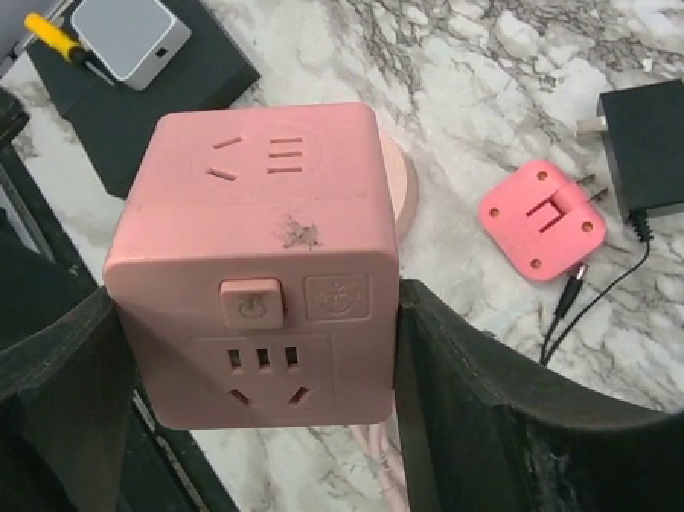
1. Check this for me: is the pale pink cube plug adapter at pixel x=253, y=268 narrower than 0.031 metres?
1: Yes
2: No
2
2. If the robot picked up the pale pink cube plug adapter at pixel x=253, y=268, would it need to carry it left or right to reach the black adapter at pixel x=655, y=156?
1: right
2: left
1
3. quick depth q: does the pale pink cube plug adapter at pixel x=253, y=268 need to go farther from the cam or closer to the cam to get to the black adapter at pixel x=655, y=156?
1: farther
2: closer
1
